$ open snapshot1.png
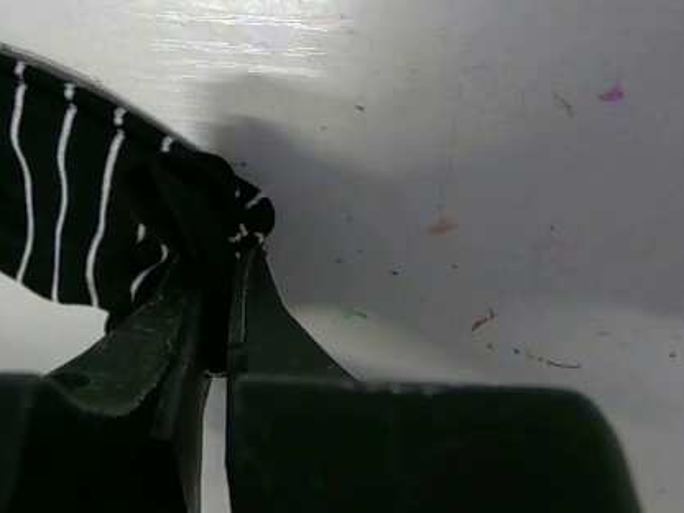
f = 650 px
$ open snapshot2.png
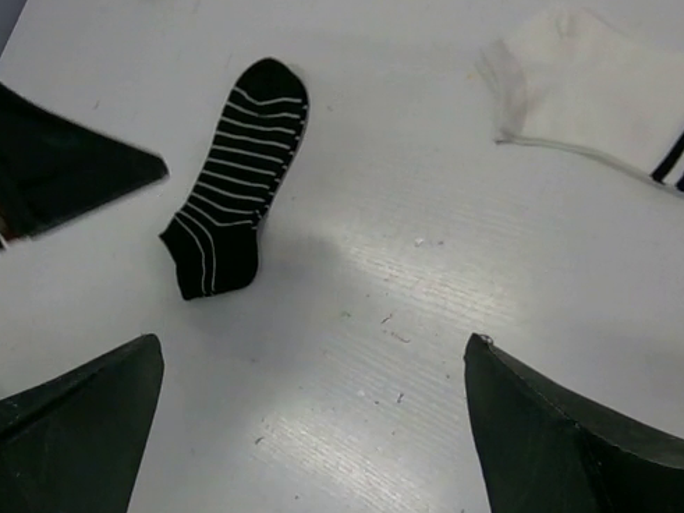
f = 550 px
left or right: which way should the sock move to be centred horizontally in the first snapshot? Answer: right
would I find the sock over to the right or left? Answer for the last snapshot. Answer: right
